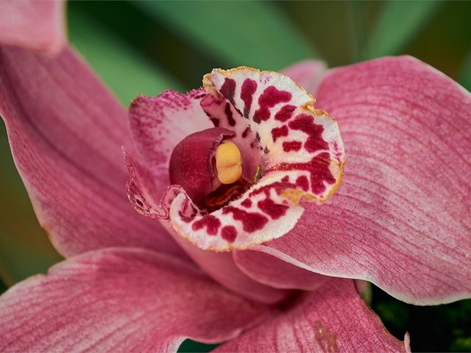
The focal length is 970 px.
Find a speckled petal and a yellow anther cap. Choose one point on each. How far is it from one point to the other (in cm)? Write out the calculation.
Speckled petal: at (280, 157), depth ≈ 12.3 cm
Yellow anther cap: at (228, 162), depth ≈ 12.5 cm
Offset across the image ≈ 0.7 cm
Depth offset = 12.5 - 12.3 = 0.2 cm
Distance = √(offset across the image² + depth offset²) = √(0.7² + 0.2²) = 0.7 cm
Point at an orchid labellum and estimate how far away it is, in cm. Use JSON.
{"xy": [235, 158], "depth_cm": 12.5}
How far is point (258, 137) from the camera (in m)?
0.126
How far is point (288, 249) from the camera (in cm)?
12.1
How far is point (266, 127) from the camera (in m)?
0.124
